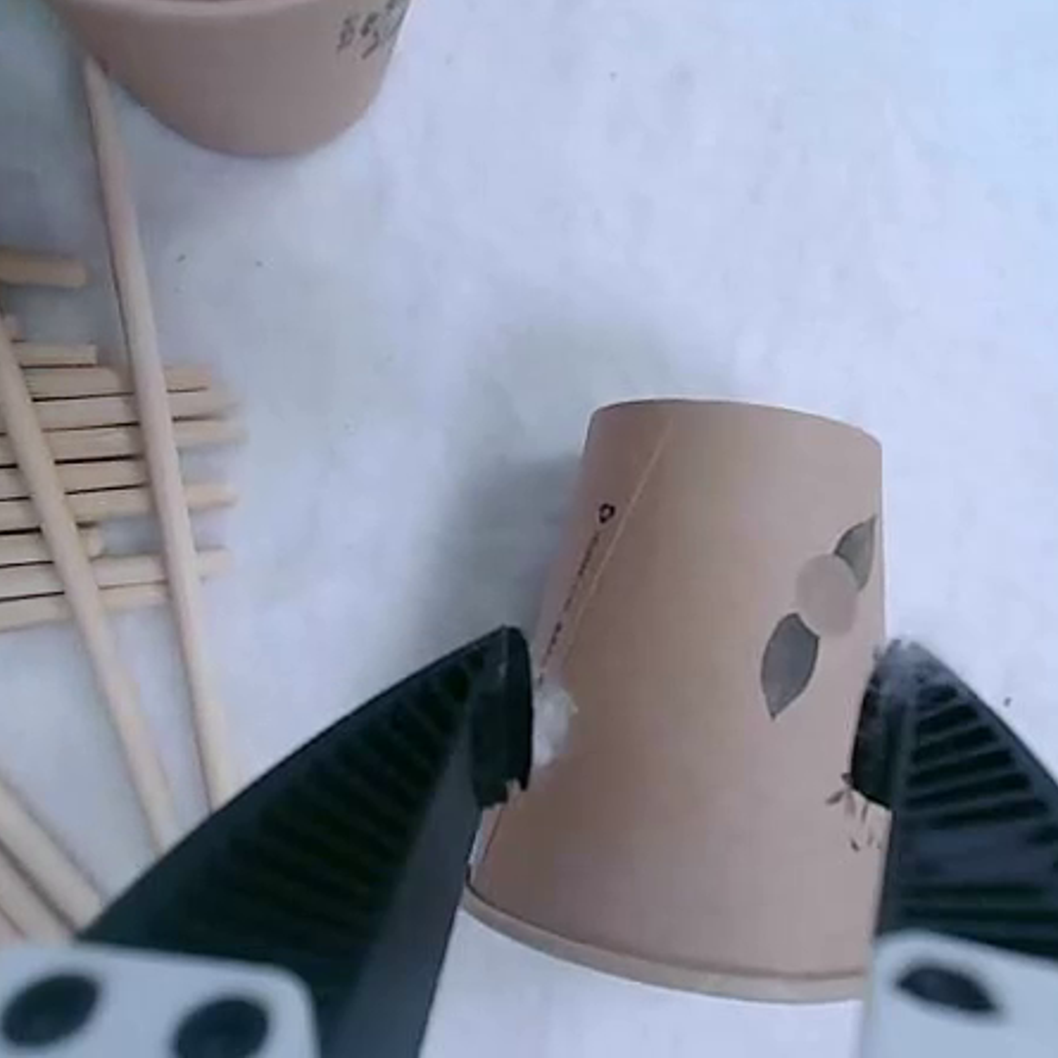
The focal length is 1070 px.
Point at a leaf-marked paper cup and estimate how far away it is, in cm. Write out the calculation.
Position in the image: (693, 845)
Edge pixels: (657, 980), (761, 407)
Size in the image = sqrt((761 - 657)^2 + (980 - 407)^2) = 582 px
Actual size: about 8.0 cm
Distance = focal length * actual size / size in the image = 1070 * 8.0 / 582 = 14.7 cm
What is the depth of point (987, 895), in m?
0.086
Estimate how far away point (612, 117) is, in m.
0.222
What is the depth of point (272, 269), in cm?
20.8
